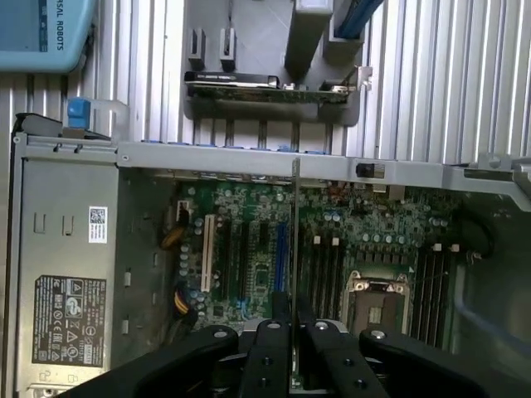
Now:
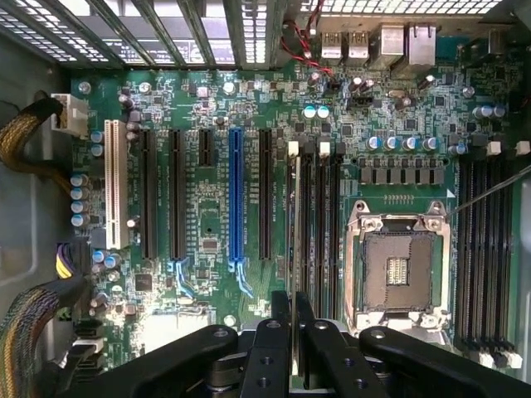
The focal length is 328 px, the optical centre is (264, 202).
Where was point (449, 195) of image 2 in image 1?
[410, 270]
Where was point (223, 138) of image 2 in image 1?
[273, 227]
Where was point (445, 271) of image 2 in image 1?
[405, 317]
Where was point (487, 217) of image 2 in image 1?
[433, 286]
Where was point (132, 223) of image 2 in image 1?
[217, 276]
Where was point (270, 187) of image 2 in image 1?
[300, 258]
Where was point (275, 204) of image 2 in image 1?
[302, 268]
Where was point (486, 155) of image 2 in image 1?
[433, 250]
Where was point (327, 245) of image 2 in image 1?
[332, 296]
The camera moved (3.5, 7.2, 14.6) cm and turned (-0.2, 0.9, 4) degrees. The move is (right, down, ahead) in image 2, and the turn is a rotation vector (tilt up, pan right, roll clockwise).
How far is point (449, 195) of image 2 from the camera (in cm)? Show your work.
In image 1: (410, 270)
Lens distortion: small
Corrected for the turn = (410, 270) rotated by (0.2, -0.9, -4) degrees = (408, 258)
Parallax in y = 258 - 195 = 63 px
Pixels from centre = 258 - 202 = 56 px
Depth = (focal length × move down - pixels from centre × move ahead) / parallax = (328 × 7.2 - 56 × 14.6) / 63 = (2361.6 - 817.6) / 63 = 1544 / 63 = 24.5 cm
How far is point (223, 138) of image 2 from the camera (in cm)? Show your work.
In image 1: (273, 227)
Lens distortion: small
Corrected for the turn = (273, 227) rotated by (0.2, -0.9, -4) degrees = (270, 225)
Parallax in y = 225 - 138 = 87 px
Pixels from centre = 225 - 202 = 23 px
Depth = (focal length × move down - pixels from centre × move ahead) / parallax = (328 × 7.2 - 23 × 14.6) / 87 = (2361.6 - 335.8) / 87 = 2025.8 / 87 = 23.3 cm
